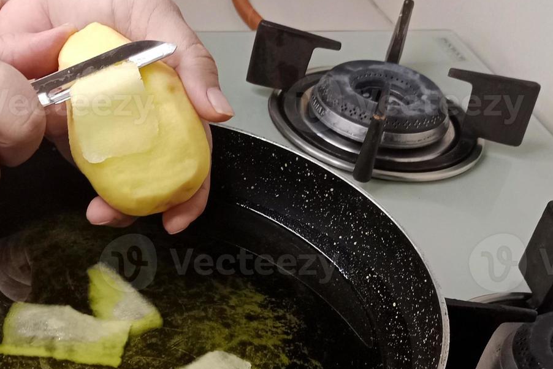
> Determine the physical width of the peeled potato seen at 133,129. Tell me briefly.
Roughly 6.4 centimeters.
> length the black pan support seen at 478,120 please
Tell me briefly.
I'd say 20.1 centimeters.
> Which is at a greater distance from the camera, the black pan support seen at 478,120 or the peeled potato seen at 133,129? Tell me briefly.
The black pan support is farther.
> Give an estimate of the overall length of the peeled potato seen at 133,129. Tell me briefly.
I'd guess 9.7 centimeters.
